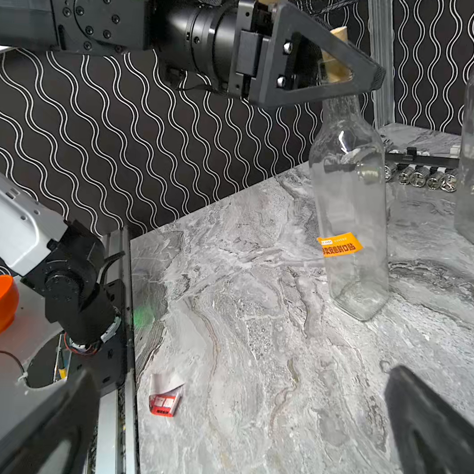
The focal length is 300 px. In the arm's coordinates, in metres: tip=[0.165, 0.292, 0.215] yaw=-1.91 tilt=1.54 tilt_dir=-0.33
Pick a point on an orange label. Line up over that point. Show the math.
Orange label: pixel (337, 245)
Going straight down, the gripper lands: below the picture
Gap right in the picture ≈ 0.067 m
Gap up in the picture ≈ 0.194 m
Picture right, in the arm's axes = (cos(yaw), sin(yaw)) = (cos(-1.91), sin(-1.91)) = (-0.333, -0.943)
Picture up, in the arm's axes = (-sin(yaw), cos(yaw)) = (0.943, -0.333)
Move = gap right * picture right + gap up * picture up = 0.067 * (-0.333, -0.943) + 0.194 * (0.943, -0.333) = (0.161, -0.128) m
New position = tip + move = (0.165, 0.292) + (0.161, -0.128) = (0.326, 0.164) m
Distance to move = sqrt(0.161^2 + (-0.128)^2) = 0.206 m
Lined up already (within 0.02 m)? 0.206 >= 0.02, so no
